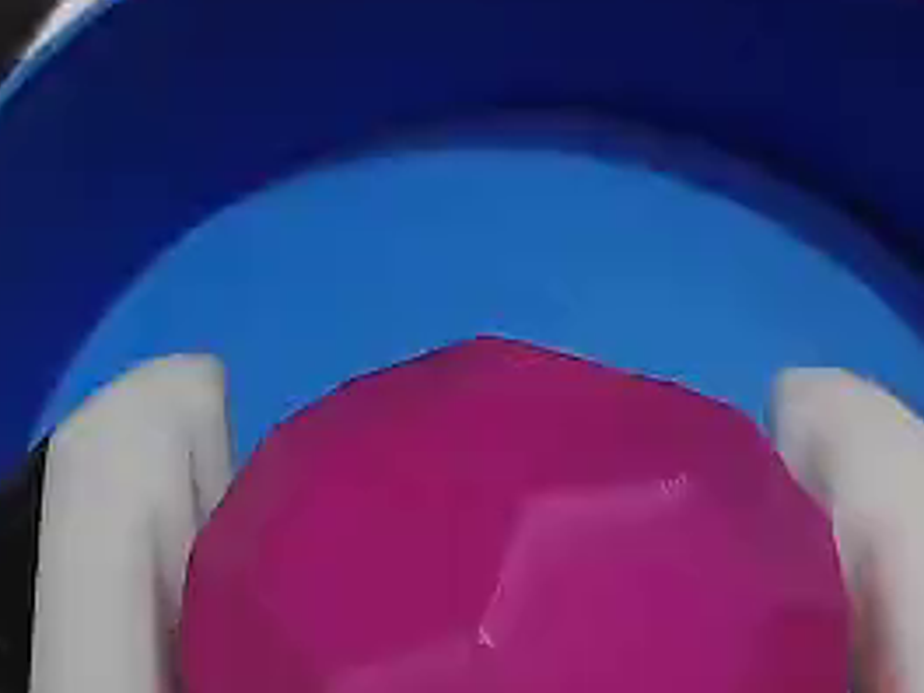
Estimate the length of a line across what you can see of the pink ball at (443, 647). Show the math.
Actual span ≈ 3.3 cm
Edges: (180, 647), (845, 647)
Span in the image = 845 - 180 = 665 px
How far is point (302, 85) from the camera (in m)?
0.17
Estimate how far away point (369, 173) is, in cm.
17.9
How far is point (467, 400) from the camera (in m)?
0.09
